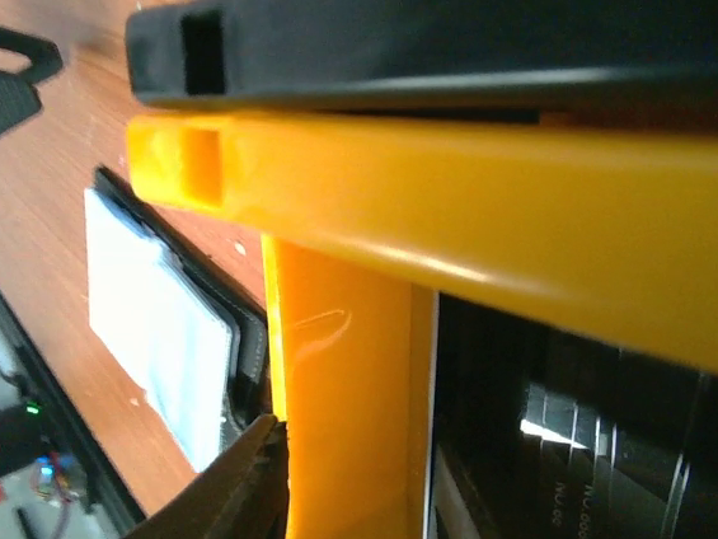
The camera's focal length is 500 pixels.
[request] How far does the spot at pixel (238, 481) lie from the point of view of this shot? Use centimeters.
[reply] around 6.5 centimeters
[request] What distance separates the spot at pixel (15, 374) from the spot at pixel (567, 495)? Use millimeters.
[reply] around 629 millimeters
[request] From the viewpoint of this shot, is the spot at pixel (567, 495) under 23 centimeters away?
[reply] yep
